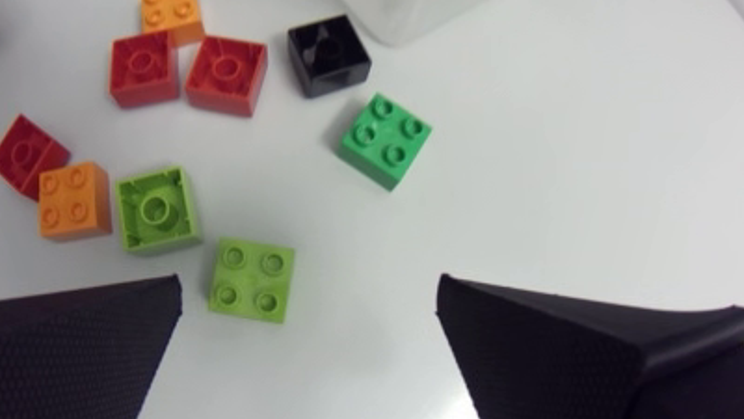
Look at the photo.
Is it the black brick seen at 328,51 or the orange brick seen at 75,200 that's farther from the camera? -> the black brick
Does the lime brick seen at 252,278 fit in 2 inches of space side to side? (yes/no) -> yes
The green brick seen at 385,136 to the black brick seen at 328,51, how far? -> 2 inches
